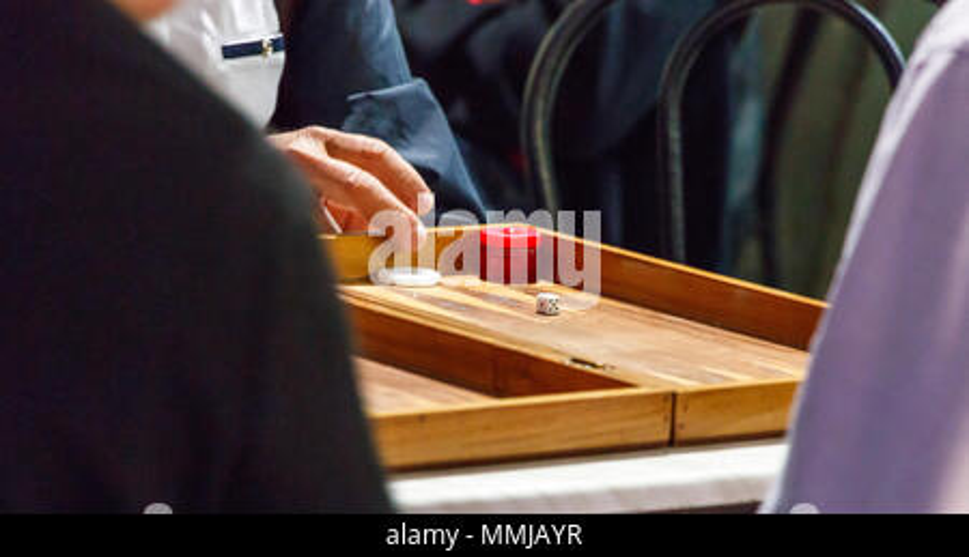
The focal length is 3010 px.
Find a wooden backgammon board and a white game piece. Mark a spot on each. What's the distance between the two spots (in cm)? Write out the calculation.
Wooden backgammon board: pixel (569, 358), depth ≈ 155.5 cm
White game piece: pixel (410, 276), depth ≈ 173.9 cm
Gap in the image plane ≈ 9.7 cm
Depth gap = 173.9 - 155.5 = 18.4 cm
Total distance = √(gap in the image plane² + depth gap²) = √(9.7² + 18.4²) = 20.8 cm
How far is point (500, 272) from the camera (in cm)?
177.5
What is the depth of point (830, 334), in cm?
126.8
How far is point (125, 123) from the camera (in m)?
1.033
